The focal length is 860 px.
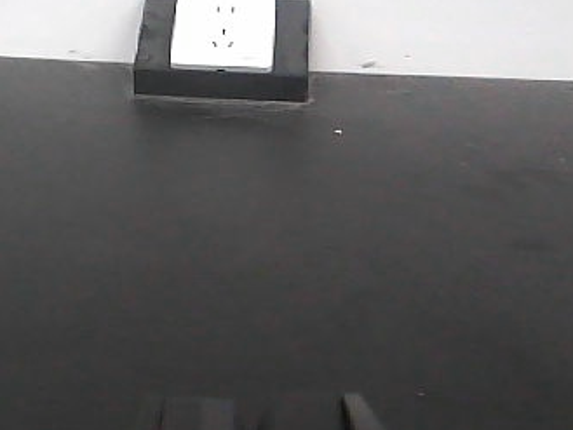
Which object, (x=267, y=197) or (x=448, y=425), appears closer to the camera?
(x=448, y=425)

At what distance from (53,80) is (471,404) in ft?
1.637

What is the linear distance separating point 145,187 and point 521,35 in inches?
16.09

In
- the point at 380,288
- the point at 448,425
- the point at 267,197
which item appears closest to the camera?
the point at 448,425

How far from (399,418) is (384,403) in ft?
0.036

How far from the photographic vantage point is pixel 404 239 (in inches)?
20.69

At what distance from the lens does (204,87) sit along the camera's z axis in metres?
0.726

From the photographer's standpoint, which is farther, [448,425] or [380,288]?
[380,288]

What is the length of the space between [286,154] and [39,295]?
24.3 cm

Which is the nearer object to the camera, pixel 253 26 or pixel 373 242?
pixel 373 242

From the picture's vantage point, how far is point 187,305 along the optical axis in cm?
44.9

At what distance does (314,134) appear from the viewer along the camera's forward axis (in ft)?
2.191

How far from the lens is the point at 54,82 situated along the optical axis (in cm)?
74.6

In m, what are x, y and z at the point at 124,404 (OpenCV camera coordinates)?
(-0.071, 0.083, 0.374)

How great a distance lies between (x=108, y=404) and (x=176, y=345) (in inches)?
2.08

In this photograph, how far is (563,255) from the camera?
51.7 centimetres

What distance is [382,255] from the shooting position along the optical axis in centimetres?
50.7

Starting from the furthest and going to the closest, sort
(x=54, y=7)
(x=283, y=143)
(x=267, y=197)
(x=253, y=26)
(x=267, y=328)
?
(x=54, y=7)
(x=253, y=26)
(x=283, y=143)
(x=267, y=197)
(x=267, y=328)

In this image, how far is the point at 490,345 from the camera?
0.432 m

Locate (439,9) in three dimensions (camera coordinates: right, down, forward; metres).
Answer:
(0.138, -0.185, 0.791)

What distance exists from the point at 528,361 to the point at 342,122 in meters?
0.315

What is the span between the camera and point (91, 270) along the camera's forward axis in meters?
0.474

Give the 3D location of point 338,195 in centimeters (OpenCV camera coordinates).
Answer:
(3.5, -1.3, 57.5)
